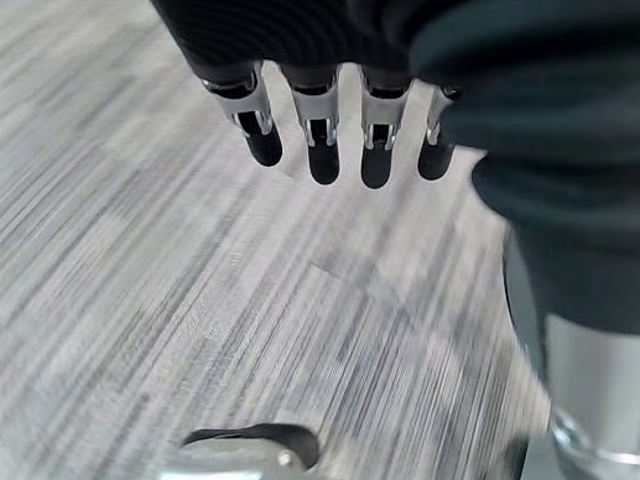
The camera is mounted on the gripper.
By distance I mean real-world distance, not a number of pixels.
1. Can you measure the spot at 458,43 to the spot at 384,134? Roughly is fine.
0.10m
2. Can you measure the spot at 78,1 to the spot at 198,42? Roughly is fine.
0.81m
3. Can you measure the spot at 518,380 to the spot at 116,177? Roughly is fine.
0.72m
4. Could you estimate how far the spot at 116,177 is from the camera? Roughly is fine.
0.61m
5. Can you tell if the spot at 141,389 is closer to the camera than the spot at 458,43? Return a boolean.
false
